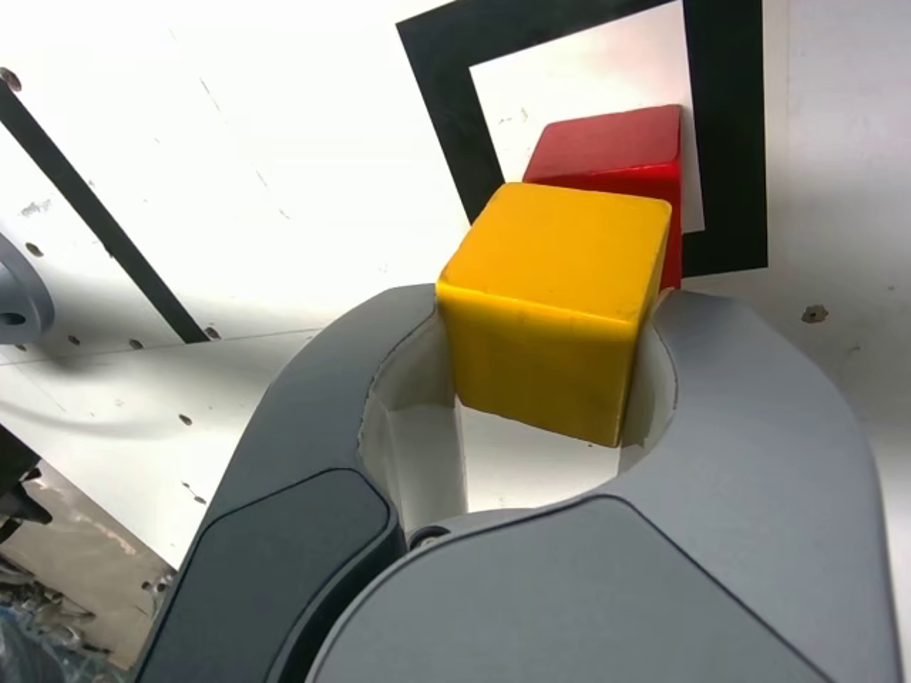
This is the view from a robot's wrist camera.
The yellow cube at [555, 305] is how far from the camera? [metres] 0.098 m
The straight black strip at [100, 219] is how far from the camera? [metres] 0.263 m
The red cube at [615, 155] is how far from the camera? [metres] 0.144 m
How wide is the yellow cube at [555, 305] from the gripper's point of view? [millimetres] 39 mm
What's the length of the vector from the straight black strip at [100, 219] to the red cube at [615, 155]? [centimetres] 24.2 cm
